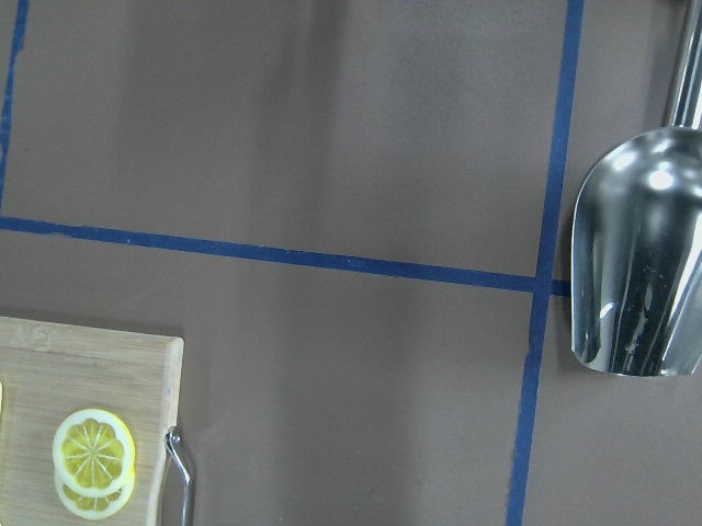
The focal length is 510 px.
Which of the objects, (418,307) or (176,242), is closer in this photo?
(418,307)

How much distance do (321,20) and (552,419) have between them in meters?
0.31

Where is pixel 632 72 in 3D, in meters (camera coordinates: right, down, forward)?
(0.178, -0.120, 0.322)

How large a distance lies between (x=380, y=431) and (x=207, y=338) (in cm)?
13.6

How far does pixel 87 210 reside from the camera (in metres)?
0.38

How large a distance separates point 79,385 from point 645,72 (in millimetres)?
430

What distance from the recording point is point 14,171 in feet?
1.26

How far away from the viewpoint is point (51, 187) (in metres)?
0.38

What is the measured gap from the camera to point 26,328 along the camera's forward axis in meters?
0.36

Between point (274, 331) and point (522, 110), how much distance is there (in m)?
0.22

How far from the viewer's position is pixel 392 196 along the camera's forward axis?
13.48 inches

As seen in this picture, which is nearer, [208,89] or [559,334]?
[559,334]

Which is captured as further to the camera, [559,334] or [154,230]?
[154,230]

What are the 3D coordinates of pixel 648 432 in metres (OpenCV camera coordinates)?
(0.186, 0.107, 0.317)

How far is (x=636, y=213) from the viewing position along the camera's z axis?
29.6cm

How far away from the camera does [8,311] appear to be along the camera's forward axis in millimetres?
382

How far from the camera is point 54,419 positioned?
1.165ft

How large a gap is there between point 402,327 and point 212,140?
18.8 centimetres

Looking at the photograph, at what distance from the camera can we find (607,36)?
12.78 inches

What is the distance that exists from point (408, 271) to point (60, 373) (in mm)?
254

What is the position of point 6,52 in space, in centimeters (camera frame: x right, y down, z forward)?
(-26.6, -16.1, 38.8)
